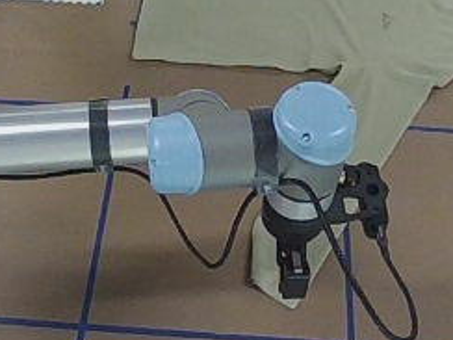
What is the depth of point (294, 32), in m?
1.360
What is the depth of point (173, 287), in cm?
105.6
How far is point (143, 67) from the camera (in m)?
1.309
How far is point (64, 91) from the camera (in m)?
1.272
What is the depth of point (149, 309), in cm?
103.5
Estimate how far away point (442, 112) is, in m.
1.255
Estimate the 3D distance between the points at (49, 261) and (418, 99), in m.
0.713
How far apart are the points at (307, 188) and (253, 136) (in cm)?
8.4
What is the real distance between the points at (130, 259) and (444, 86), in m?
0.662
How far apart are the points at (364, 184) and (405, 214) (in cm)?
40.7
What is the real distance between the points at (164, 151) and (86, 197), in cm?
56.2
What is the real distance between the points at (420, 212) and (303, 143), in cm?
59.8
